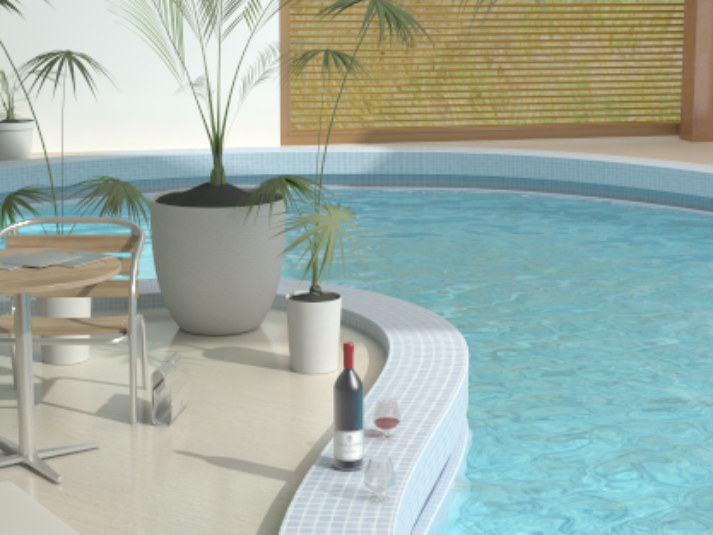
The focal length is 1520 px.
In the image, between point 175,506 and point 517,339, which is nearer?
point 175,506

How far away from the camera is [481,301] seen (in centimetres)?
915

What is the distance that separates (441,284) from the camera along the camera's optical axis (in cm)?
962

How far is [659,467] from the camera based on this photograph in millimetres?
6221

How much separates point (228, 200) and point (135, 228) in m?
1.00

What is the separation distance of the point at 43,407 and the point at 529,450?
2.02m

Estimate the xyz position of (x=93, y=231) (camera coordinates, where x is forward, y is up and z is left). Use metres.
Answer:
(11.44, 0.27, 1.98)

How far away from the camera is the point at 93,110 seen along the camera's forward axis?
13767 millimetres

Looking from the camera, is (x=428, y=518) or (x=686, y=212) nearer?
(x=428, y=518)

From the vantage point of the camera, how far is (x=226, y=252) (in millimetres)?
7095

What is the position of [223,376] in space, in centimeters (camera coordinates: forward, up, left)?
(661, -47, 58)

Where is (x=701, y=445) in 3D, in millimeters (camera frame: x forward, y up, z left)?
(6498, -758, -1476)

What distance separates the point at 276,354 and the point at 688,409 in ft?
6.28

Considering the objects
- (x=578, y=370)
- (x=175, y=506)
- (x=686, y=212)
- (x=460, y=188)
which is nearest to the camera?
(x=175, y=506)

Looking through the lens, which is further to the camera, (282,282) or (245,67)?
(245,67)

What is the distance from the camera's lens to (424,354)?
21.8 ft

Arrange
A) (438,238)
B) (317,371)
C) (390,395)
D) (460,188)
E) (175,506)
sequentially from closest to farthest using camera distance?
(175,506)
(390,395)
(317,371)
(438,238)
(460,188)

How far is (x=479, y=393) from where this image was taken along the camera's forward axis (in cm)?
725

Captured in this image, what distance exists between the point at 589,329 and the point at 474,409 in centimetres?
169

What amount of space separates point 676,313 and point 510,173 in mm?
4602

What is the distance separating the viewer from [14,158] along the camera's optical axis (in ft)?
43.0

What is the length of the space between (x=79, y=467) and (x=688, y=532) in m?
2.21

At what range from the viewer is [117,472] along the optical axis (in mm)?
5410
